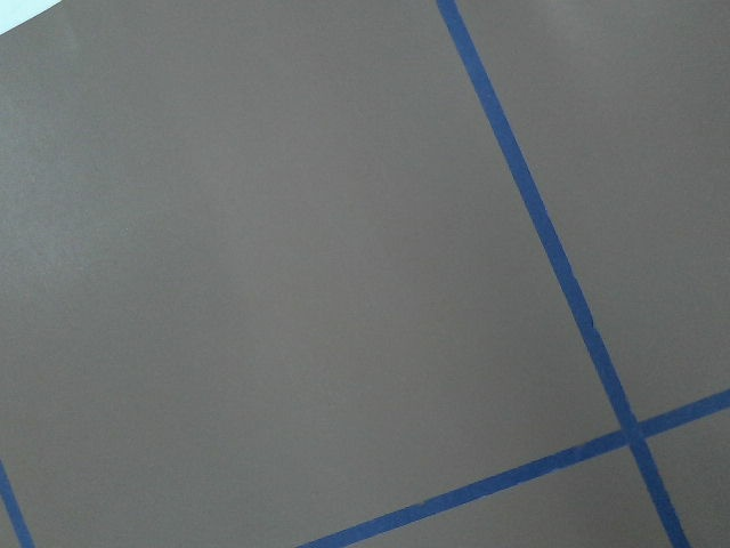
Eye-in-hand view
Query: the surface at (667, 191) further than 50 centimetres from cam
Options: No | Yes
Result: No
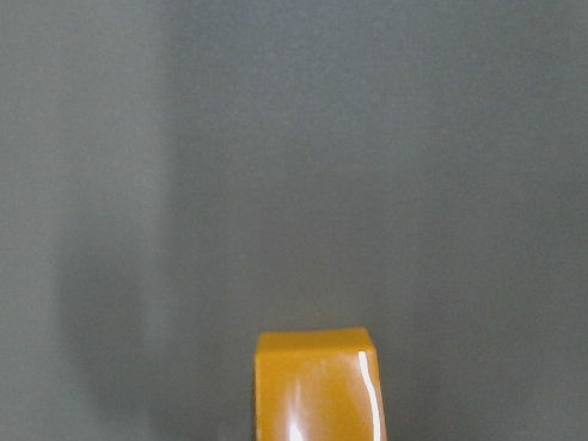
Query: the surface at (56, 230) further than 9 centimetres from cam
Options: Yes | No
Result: Yes
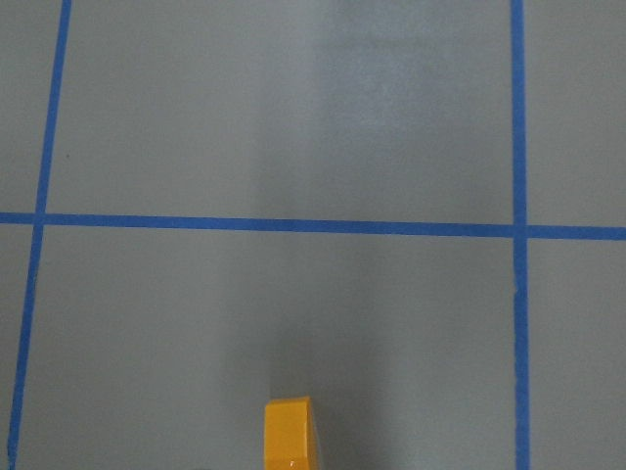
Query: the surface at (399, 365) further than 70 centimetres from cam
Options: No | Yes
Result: No
